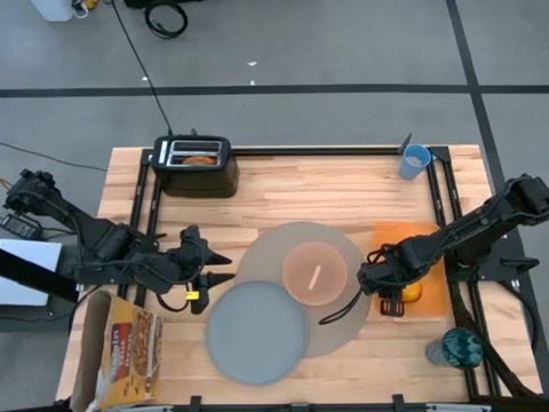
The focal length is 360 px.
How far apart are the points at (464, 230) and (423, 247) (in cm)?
8.4
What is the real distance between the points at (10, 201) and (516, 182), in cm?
96.4
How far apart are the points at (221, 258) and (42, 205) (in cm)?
34.2
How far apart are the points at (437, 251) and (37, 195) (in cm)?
76.4
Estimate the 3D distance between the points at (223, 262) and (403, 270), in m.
0.392
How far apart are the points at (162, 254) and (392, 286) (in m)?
0.531
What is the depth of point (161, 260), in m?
0.608
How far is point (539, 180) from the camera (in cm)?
68.7
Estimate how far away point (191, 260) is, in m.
0.668
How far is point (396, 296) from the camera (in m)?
0.892
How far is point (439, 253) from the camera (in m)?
0.729
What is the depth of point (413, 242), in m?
0.745
